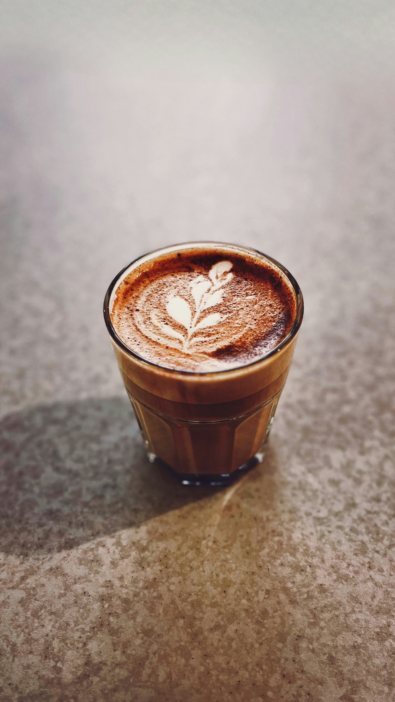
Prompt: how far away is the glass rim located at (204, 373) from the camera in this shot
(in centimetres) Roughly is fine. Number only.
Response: 27

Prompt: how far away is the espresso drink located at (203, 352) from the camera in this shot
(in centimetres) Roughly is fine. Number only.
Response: 29

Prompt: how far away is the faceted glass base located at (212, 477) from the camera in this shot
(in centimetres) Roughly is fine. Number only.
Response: 32

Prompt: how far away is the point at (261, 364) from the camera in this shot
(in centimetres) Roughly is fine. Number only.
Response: 28

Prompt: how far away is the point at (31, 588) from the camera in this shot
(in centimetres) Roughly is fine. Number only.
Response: 29

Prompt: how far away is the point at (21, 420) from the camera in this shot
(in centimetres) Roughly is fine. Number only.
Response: 35

